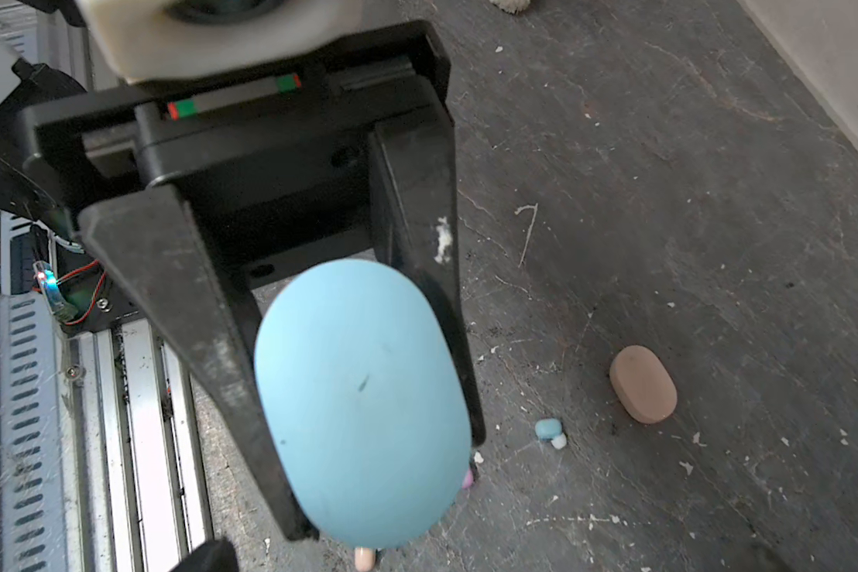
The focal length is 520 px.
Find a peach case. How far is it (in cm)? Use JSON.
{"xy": [643, 384], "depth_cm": 42.0}
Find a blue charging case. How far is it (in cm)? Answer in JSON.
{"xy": [362, 399], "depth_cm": 10.9}
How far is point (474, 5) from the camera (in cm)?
63.0
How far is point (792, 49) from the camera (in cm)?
64.2
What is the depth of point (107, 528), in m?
0.368
